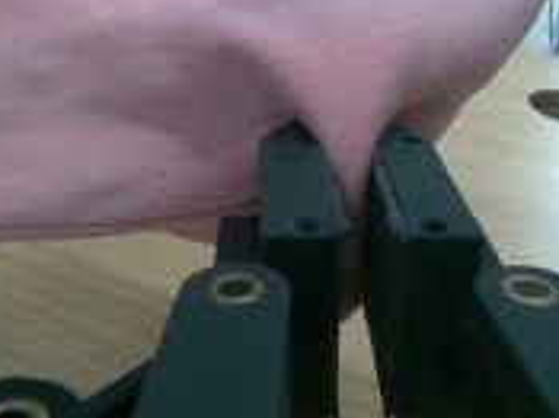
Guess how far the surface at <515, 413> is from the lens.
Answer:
Roughly 6.2 cm.
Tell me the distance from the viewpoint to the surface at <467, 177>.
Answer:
Roughly 38.6 cm.
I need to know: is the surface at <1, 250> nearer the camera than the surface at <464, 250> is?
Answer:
Nope.
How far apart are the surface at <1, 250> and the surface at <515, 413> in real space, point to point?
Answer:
Roughly 29.3 cm.
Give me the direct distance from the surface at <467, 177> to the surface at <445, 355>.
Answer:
Roughly 31.8 cm.
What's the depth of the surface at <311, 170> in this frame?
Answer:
Roughly 9.1 cm.
